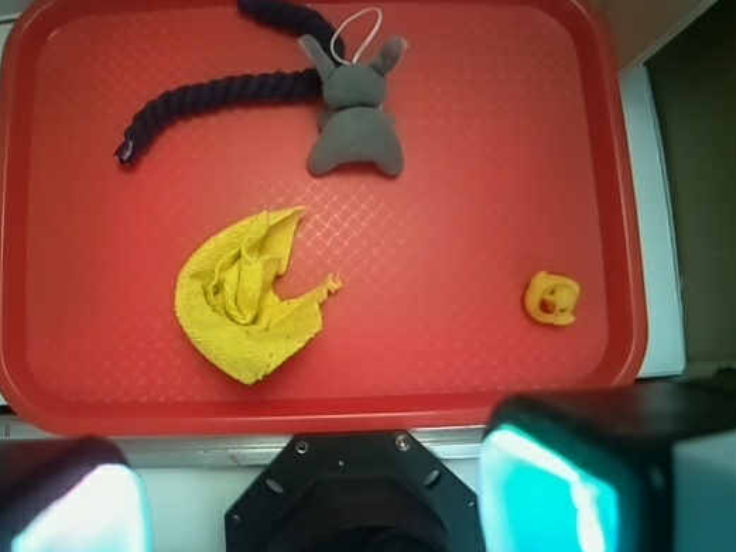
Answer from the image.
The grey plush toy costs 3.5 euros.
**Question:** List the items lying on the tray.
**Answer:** Dark rope, grey plush toy, yellow cloth, small rubber duck

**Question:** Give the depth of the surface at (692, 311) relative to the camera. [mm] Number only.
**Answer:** 327

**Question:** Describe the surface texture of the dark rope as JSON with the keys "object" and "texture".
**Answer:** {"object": "dark rope", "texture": "twisted strands"}

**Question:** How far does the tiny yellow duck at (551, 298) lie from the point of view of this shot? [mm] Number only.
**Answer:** 308

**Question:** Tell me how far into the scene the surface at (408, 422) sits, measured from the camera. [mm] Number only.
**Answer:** 279

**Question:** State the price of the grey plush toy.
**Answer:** 3.5 euros

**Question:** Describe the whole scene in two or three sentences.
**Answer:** A red tray is seen from above with a few soft items and a small toy spread over it. A grey plush with long ears lies by a dark rope near the top, a crumpled yellow cloth sits left of centre, and a little yellow duck is on the right. Parts of a black gripper show along the bottom edge.

